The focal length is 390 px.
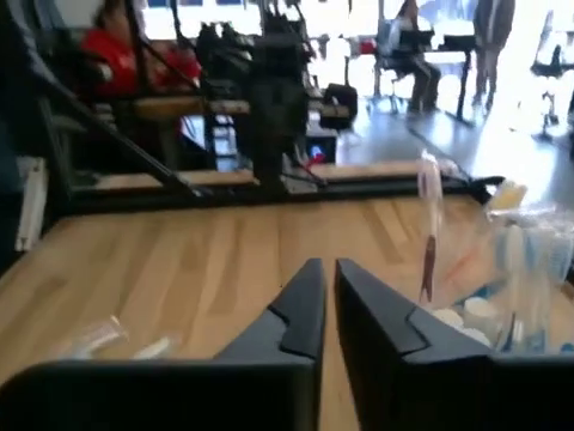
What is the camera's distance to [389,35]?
3.788 metres

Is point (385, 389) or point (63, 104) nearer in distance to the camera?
point (385, 389)

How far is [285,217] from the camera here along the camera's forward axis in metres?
0.647

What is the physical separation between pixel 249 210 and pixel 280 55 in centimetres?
27.5

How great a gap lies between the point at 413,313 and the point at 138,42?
1.861m

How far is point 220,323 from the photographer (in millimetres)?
426

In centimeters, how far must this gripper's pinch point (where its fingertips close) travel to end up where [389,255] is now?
44.2

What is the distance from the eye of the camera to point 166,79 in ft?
5.789

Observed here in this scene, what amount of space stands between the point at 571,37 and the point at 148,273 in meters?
4.409

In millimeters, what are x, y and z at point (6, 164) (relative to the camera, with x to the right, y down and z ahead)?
(-540, -98, 757)

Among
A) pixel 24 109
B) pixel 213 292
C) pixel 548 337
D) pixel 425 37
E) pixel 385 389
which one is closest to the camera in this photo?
pixel 385 389

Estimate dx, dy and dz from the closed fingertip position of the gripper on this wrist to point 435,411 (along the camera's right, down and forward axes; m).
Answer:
(0.005, 0.008, -0.059)

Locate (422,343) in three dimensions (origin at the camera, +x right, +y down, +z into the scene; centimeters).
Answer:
(2.2, 2.0, 6.1)

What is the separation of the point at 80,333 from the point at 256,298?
19.2cm

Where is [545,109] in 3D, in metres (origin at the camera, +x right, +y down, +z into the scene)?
(2.533, -1.035, 3.673)

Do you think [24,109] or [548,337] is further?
[24,109]

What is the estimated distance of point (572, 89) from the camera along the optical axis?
135.79 inches

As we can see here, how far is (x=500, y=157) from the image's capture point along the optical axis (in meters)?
3.112

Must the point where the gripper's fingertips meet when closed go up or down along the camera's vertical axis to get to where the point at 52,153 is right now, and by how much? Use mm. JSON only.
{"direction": "up", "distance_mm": 117}

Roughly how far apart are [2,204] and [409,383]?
830mm

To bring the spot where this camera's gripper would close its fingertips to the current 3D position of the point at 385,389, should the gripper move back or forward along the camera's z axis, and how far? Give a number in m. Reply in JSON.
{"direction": "back", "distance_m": 0.041}

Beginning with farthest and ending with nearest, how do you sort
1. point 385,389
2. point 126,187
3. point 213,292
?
point 126,187, point 213,292, point 385,389

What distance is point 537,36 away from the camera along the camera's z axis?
3718 mm

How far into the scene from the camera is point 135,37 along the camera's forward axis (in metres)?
1.638

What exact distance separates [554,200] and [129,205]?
2.616m

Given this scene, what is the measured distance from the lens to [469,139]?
139.97 inches

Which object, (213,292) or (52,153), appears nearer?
(213,292)
